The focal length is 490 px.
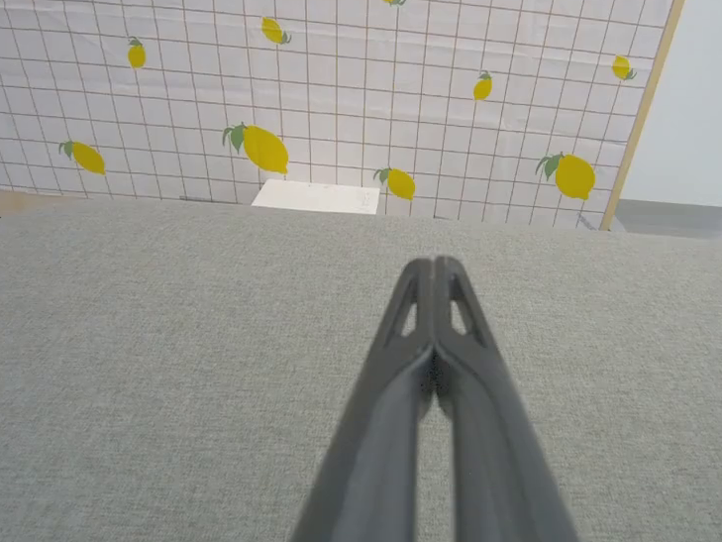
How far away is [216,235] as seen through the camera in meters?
0.412

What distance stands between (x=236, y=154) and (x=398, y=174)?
0.316 m

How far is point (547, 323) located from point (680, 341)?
0.290 ft

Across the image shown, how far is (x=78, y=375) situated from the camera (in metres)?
0.285

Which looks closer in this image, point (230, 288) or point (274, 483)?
point (274, 483)

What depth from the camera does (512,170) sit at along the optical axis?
915 mm

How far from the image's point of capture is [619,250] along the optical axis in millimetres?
396

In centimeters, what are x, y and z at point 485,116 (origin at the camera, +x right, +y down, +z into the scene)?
(22.8, -28.4, 85.7)

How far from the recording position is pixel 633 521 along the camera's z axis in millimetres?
207

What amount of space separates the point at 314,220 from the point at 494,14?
559 millimetres

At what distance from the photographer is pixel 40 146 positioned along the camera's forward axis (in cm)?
99.1

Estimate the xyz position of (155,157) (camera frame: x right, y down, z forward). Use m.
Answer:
(-0.398, -0.224, 0.980)

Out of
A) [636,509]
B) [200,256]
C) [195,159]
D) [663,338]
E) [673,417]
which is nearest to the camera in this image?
[636,509]

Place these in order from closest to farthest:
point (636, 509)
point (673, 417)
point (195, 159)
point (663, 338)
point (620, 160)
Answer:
point (636, 509), point (673, 417), point (663, 338), point (620, 160), point (195, 159)

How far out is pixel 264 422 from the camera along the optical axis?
255mm

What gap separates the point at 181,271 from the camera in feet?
1.207

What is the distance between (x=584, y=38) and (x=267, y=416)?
0.808m

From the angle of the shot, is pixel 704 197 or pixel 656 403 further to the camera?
pixel 704 197

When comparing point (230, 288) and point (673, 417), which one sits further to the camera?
point (230, 288)

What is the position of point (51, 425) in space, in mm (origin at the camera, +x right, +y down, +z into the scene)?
(-152, 76, 258)

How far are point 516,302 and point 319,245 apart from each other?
0.163 metres

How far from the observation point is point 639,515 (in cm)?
20.9

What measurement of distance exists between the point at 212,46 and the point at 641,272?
0.776m
